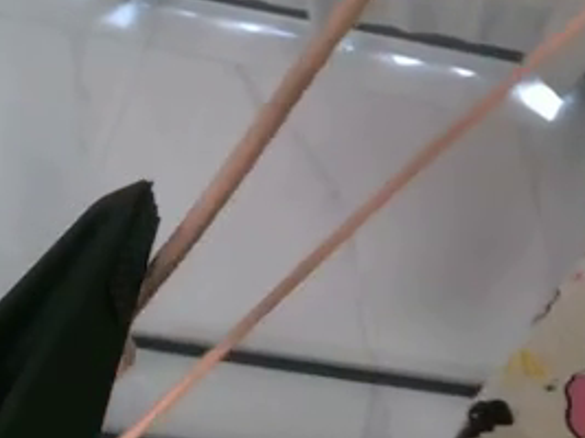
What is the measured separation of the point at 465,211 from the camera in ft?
3.74

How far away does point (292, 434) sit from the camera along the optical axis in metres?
1.04

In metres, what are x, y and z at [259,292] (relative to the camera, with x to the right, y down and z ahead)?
(-0.049, 0.114, 1.118)

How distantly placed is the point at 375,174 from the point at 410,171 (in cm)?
5.8

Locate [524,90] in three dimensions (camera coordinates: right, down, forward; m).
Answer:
(0.403, -0.223, 1.195)

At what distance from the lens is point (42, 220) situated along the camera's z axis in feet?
3.89

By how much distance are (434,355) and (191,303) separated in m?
0.38

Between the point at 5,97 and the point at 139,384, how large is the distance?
1.823ft

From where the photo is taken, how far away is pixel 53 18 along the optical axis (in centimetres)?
130.7

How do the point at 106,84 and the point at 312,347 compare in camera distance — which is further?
the point at 106,84

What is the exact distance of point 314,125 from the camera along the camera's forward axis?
3.956 feet

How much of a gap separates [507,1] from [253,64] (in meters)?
0.44

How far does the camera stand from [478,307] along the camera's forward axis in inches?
42.72

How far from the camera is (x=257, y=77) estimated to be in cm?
124.2

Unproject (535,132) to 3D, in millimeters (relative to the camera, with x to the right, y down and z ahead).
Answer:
(415, -148, 1174)

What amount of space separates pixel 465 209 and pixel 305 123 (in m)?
0.31

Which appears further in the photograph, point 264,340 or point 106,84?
point 106,84

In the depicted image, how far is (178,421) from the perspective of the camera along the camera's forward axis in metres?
1.06

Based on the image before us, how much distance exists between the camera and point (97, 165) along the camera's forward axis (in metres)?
1.21

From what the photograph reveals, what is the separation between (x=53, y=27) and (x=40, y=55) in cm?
5.9
